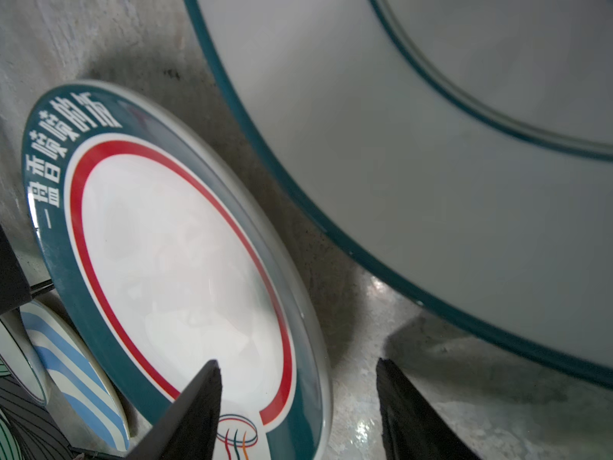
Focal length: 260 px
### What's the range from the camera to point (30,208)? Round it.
It's about 15cm away.

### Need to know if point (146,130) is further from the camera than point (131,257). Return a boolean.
False

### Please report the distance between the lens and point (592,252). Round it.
Around 5cm.

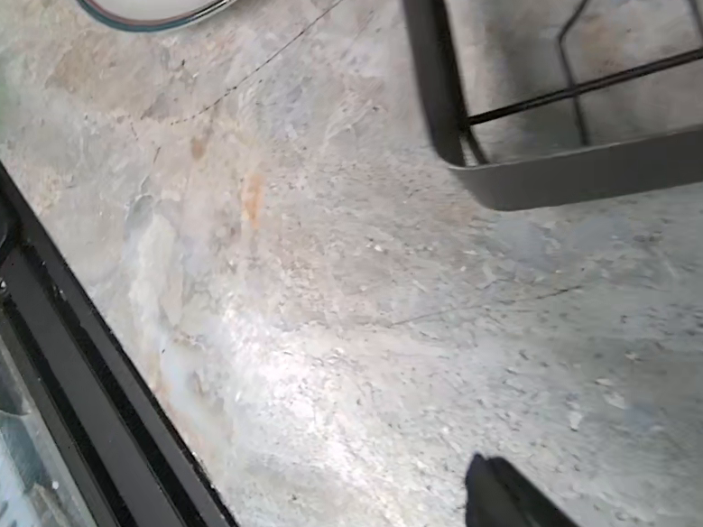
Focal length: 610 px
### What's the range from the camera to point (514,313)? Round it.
It's about 24cm away.

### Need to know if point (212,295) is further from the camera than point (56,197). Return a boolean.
False

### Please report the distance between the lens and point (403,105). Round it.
Around 26cm.

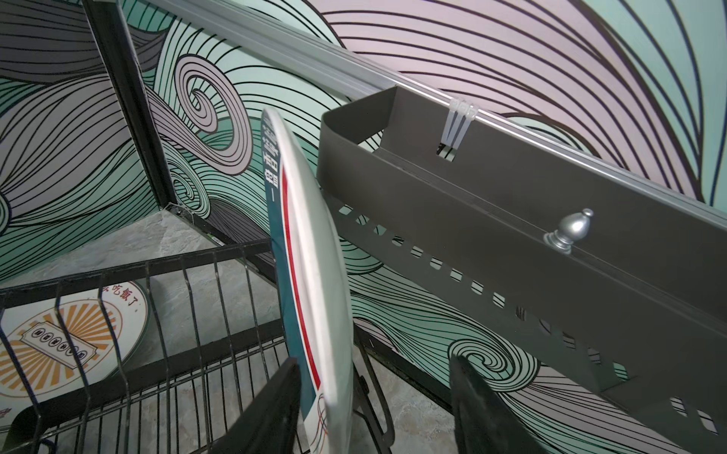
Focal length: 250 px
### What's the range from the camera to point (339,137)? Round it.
It's about 13cm away.

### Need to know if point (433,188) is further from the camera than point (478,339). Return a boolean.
False

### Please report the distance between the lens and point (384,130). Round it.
Around 24cm.

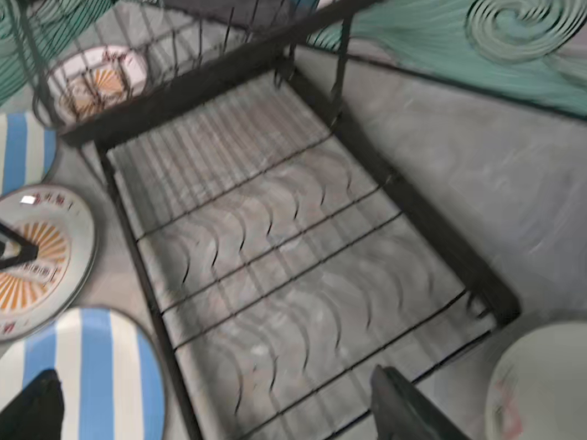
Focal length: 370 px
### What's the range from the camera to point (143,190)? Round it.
It's about 47cm away.

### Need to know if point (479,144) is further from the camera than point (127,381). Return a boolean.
True

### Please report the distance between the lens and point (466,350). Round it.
Around 40cm.

